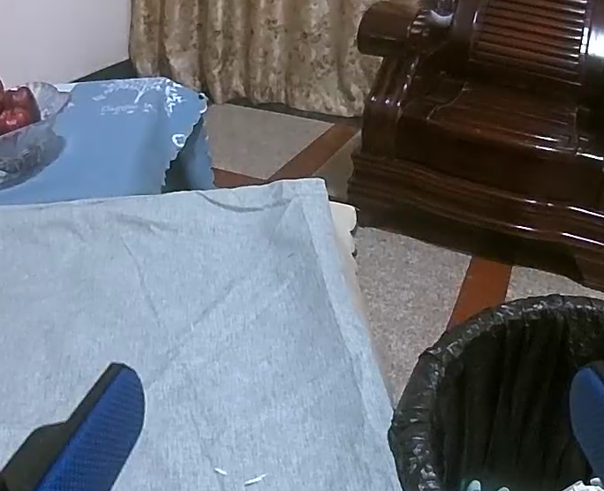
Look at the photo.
Camera distance of the grey tablecloth seen at (2, 351)?
(A) 120 inches
(B) 63 inches
(C) 17 inches
(D) 33 inches
C
In this picture, how far from the camera is the point at (154, 313)?
(A) 19 inches
(B) 28 inches
A
So which is further, the point at (367, 393) or the black-lined bin seen at (528, 410)?
(A) the black-lined bin seen at (528, 410)
(B) the point at (367, 393)
A
Need depth of the point at (399, 472) from the camera.
(A) 5 inches
(B) 8 inches
(C) 13 inches
C
